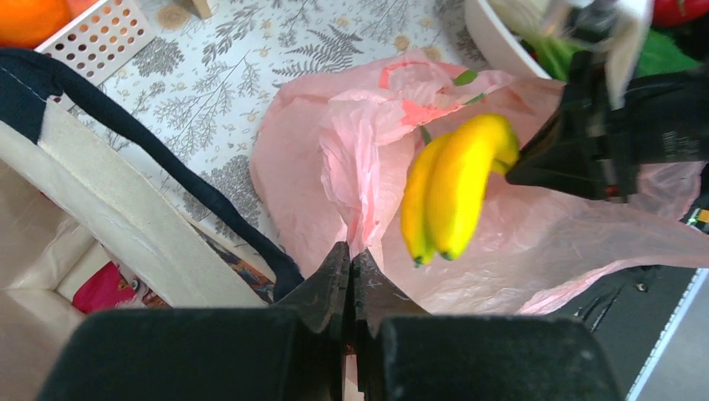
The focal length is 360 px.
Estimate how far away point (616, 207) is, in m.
0.298
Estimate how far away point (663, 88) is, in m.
0.213
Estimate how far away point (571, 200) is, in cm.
32.1
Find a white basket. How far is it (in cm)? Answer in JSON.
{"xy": [94, 45], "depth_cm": 38.2}
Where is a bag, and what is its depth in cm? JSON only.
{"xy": [554, 240], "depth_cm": 31.6}
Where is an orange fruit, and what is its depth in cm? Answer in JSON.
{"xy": [33, 18], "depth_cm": 32.7}
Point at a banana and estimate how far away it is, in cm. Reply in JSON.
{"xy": [420, 246], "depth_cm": 24.0}
